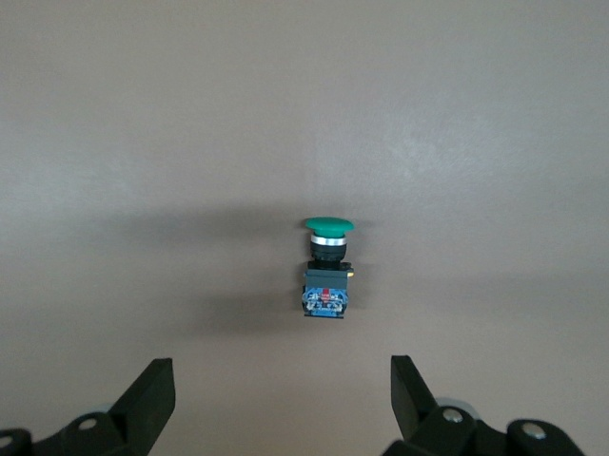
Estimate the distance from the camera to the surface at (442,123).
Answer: 29.6 centimetres
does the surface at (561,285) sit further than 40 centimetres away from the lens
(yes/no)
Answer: no
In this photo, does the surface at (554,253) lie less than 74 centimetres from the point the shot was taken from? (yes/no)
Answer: yes
